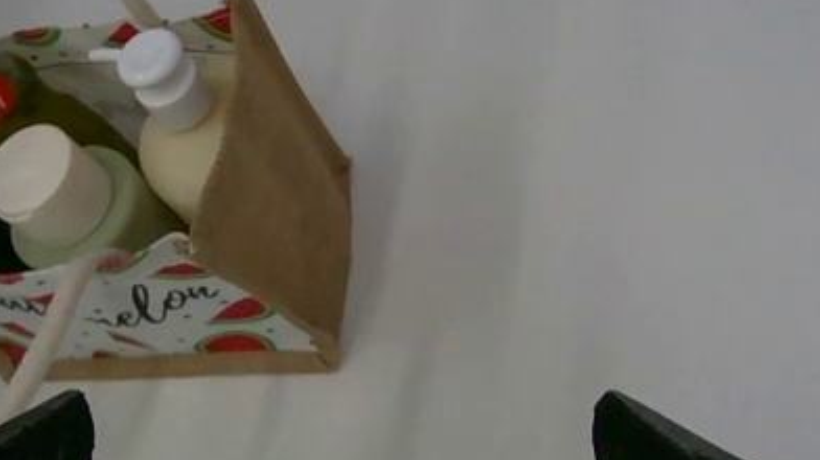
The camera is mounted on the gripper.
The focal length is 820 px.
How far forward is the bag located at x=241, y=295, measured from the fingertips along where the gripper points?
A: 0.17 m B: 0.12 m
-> A
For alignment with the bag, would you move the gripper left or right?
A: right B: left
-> B
